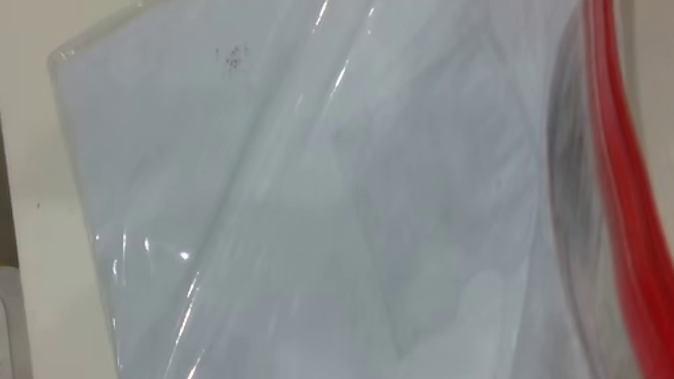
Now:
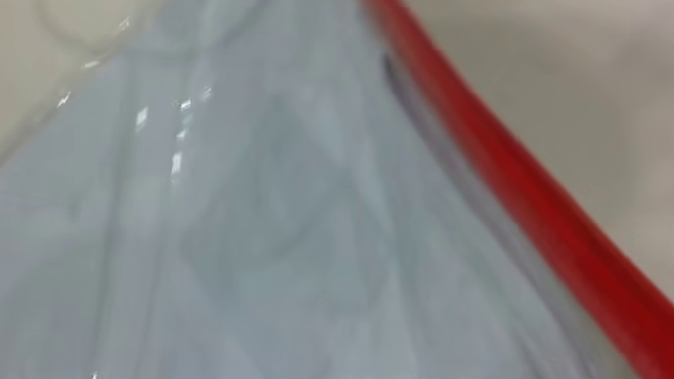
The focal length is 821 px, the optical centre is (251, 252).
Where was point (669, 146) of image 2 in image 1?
out of view
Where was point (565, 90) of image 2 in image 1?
out of view
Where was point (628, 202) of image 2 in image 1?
out of view
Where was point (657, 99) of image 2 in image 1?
out of view
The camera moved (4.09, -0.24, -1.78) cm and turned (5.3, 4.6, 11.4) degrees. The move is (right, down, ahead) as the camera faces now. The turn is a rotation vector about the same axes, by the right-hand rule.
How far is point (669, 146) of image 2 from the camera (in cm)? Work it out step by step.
Same point in image 1: out of view, so can't triangulate
Depth ~ 24.8 cm
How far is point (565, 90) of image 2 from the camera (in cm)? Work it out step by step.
Same point in image 1: out of view, so can't triangulate
Depth ~ 26.6 cm
